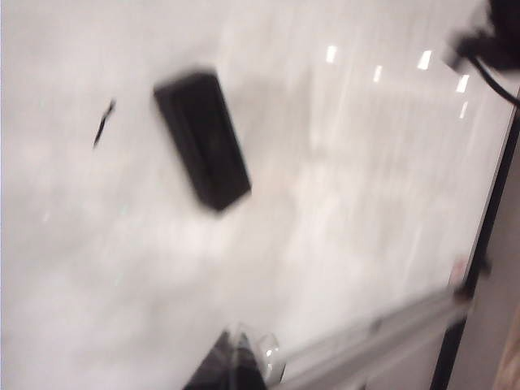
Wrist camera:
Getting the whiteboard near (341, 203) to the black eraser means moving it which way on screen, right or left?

Left

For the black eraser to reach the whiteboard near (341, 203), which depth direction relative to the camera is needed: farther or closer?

Farther

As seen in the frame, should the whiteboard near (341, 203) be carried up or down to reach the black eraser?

Up

